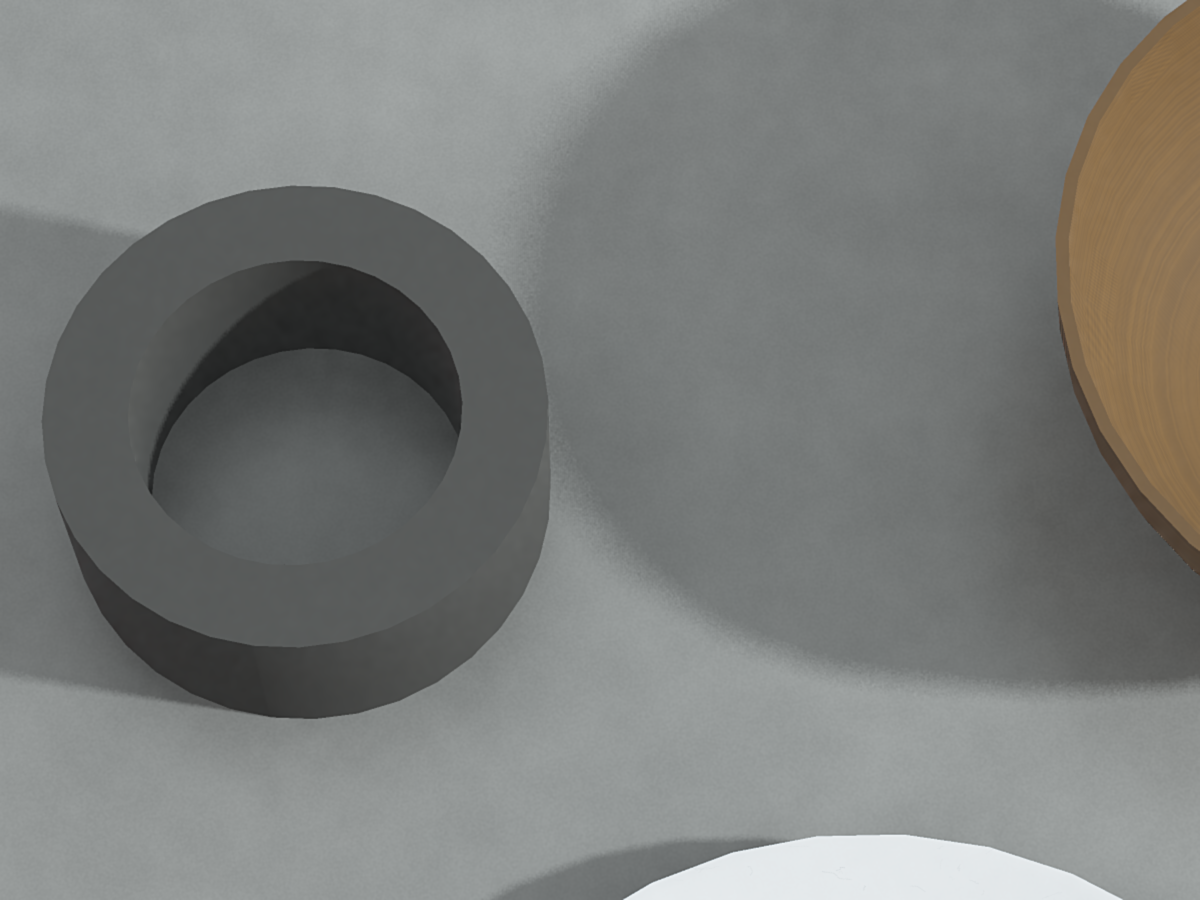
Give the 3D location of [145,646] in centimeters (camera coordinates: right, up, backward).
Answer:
(-10.5, -4.5, -82.5)

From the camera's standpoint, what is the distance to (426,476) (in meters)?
0.859

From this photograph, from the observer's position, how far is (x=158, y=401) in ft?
2.772

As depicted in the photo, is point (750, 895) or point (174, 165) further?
point (174, 165)

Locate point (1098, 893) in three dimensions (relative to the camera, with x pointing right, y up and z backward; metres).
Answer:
(0.111, -0.099, -0.800)

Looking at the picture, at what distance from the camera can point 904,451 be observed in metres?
0.862

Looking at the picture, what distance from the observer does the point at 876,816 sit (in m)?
0.825

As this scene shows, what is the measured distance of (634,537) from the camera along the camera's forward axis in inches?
33.58

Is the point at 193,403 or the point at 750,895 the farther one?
the point at 193,403

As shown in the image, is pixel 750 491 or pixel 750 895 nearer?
pixel 750 895

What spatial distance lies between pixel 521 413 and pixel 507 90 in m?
0.121

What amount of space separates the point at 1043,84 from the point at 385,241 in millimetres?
182

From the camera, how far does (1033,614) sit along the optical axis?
33.28 inches

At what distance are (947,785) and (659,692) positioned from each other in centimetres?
7.0

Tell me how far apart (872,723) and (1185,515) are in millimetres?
87

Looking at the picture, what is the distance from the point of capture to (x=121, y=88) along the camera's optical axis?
0.902 meters

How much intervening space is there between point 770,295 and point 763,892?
15.7 centimetres

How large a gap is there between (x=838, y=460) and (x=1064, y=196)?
0.301 feet

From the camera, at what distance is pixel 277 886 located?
0.819m

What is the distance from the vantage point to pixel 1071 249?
81.6 cm

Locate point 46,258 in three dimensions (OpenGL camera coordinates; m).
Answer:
(-0.136, 0.047, -0.882)
